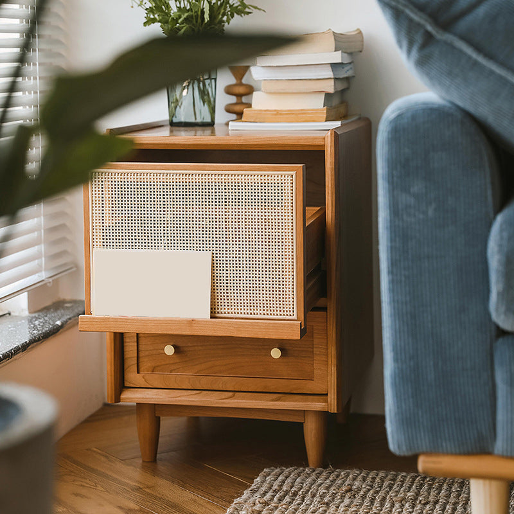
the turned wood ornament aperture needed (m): 0.05
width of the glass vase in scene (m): 0.10
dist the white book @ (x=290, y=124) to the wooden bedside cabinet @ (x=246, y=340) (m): 0.39
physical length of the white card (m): 0.19
